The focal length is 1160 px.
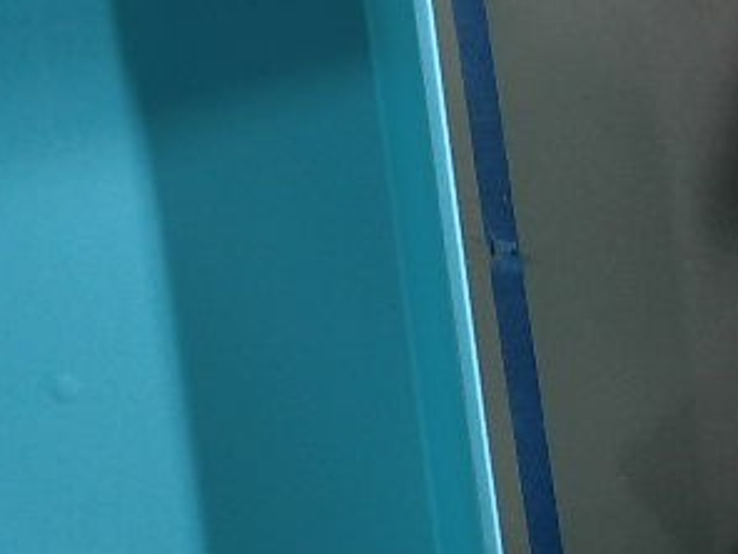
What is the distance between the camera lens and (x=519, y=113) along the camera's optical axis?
1.183ft

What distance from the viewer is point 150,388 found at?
1.191 feet

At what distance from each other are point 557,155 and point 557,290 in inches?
1.64

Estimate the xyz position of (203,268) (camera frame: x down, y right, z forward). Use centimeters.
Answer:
(-0.3, -5.2, 36.1)

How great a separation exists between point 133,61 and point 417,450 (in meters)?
0.15

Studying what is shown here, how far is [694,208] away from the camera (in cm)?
36.3

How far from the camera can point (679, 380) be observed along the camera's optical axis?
14.42 inches

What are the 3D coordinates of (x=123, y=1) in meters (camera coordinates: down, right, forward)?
(-0.086, -0.076, 0.355)

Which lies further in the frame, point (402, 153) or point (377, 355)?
point (377, 355)

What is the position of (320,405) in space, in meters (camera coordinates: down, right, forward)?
(0.040, -0.015, 0.364)

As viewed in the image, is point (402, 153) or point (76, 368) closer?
point (402, 153)

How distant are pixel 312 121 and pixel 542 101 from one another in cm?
7.1

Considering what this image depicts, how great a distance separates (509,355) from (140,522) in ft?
0.42

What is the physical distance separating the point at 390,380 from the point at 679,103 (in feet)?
0.40

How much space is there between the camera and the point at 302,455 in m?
0.36

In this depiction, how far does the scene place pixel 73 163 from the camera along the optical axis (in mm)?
359

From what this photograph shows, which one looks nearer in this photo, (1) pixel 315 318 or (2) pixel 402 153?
(2) pixel 402 153

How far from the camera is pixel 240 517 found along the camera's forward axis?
0.37 metres

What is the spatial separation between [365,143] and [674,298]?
0.350 feet

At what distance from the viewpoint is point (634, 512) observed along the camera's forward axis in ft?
1.21

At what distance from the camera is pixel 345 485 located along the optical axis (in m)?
0.37
